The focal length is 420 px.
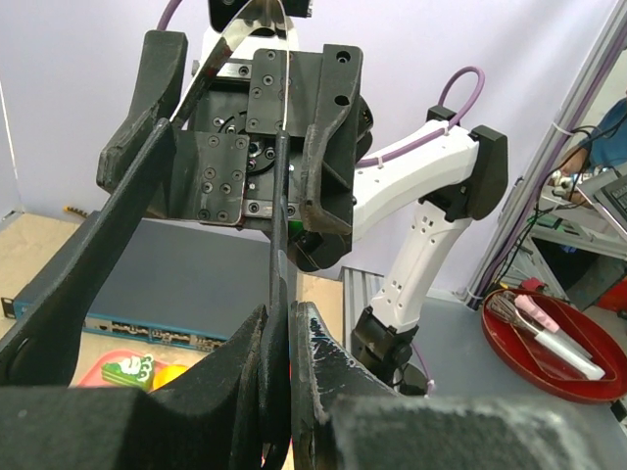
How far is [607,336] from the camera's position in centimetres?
89.6

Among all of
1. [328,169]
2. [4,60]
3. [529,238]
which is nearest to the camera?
[328,169]

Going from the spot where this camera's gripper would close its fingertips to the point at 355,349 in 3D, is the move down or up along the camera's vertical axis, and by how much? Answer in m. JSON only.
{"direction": "down", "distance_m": 0.165}

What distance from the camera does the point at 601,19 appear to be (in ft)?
2.201

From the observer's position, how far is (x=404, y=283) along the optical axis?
0.577 m

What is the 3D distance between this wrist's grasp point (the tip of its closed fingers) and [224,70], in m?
0.155

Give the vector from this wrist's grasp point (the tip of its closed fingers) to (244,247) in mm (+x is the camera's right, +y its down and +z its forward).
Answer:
(-137, 0, 743)

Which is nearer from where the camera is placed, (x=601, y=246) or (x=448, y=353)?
(x=448, y=353)

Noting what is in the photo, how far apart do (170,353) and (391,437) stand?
70.5 cm

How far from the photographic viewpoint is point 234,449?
50 mm

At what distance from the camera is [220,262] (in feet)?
2.725

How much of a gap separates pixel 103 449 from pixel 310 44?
0.770 m

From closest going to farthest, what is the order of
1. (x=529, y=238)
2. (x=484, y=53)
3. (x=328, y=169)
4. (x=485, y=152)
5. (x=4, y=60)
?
(x=328, y=169) → (x=485, y=152) → (x=484, y=53) → (x=4, y=60) → (x=529, y=238)

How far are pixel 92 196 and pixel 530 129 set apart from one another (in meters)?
0.895

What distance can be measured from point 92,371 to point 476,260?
758 millimetres

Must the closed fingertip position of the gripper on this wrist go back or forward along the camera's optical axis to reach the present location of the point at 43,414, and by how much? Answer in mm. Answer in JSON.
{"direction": "back", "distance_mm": 117}

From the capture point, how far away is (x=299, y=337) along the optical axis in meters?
0.106

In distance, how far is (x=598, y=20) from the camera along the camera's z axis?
2.206 feet

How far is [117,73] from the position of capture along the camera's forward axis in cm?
77.0

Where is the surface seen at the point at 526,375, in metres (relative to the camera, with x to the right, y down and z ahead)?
(0.397, 0.262, 0.780)

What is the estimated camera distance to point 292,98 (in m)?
0.222

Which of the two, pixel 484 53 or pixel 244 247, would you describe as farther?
pixel 244 247

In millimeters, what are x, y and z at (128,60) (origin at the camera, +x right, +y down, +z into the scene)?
(-335, -316, 756)

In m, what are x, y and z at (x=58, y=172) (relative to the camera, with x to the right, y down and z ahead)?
(-0.543, -0.132, 0.884)

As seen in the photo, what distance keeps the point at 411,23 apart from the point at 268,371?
0.727m

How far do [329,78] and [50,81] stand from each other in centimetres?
79.1

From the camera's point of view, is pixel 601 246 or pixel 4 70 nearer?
pixel 4 70
